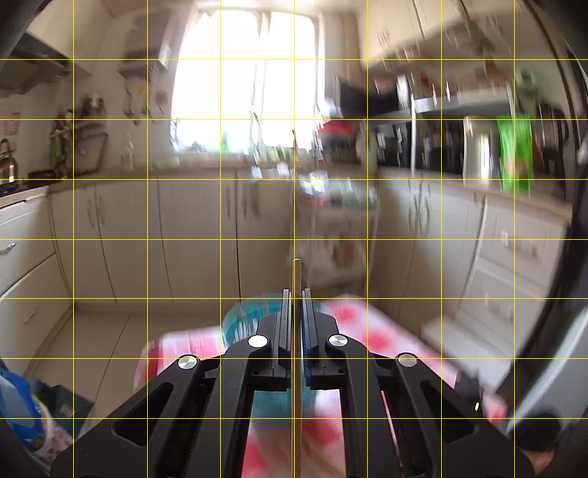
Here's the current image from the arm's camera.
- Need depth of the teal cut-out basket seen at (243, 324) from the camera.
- Around 26.9 centimeters
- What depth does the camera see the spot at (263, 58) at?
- Around 137.1 centimeters
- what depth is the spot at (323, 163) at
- Around 116.0 centimeters
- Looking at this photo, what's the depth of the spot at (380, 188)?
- Around 116.5 centimeters
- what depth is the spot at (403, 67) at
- Around 109.8 centimeters
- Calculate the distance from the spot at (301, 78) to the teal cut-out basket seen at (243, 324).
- Around 188.6 centimeters
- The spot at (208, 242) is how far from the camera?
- Around 103.8 centimeters
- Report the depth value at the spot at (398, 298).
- Around 105.0 centimeters
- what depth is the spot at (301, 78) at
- Around 150.9 centimeters
